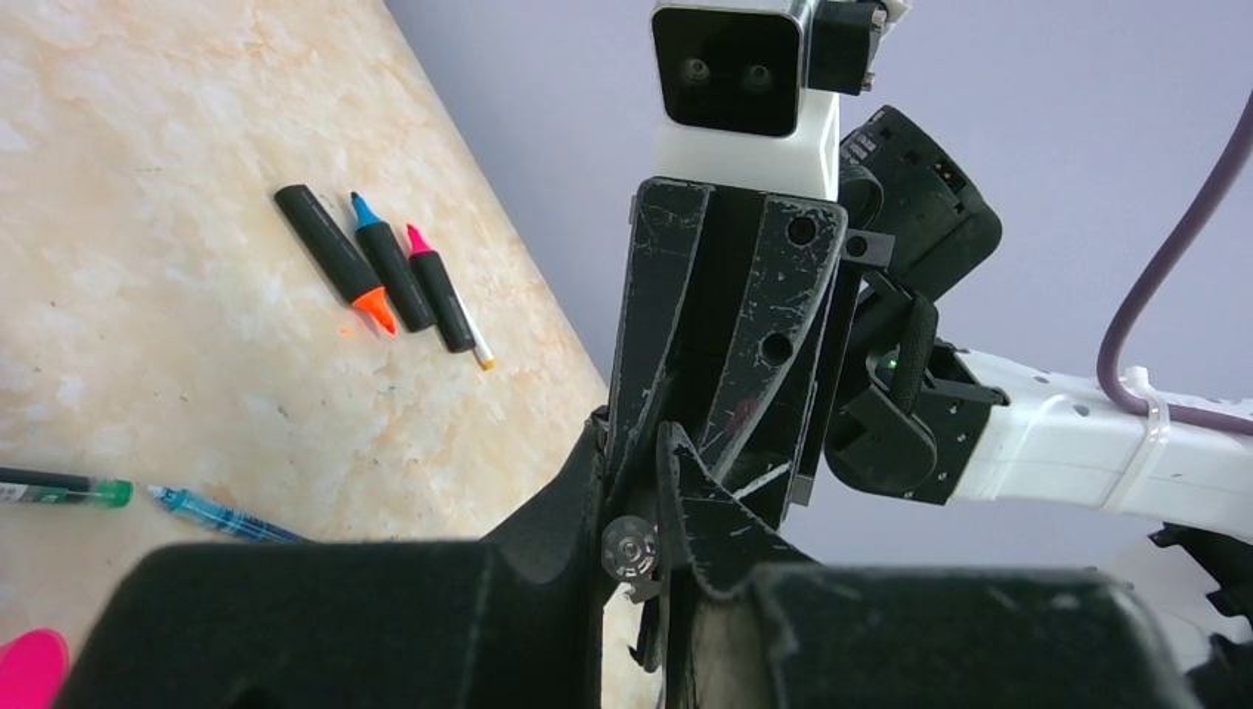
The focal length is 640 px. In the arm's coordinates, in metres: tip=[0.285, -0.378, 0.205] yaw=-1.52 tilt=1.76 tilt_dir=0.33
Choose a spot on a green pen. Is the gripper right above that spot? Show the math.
Green pen: pixel (59, 488)
Where the gripper would land: (152, 703)
Error right in the image ≈ -0.066 m
Error up in the image ≈ 0.033 m
Image right, in the arm's axes = (cos(yaw), sin(yaw)) = (cos(-1.52), sin(-1.52)) = (0.051, -0.999)
Image up, in the arm's axes = (-sin(yaw), cos(yaw)) = (0.999, 0.051)
Move = error right × image right + error up × image up = -0.066 × (0.051, -0.999) + 0.033 × (0.999, 0.051) = (0.030, 0.068) m
Goal = tip + move = (0.285, -0.378) + (0.030, 0.068) = (0.315, -0.310) m
Distance to move = √(0.030² + 0.068²) = 0.074 m
Lined up (within 0.02 m)? 0.074 ≥ 0.02, so no
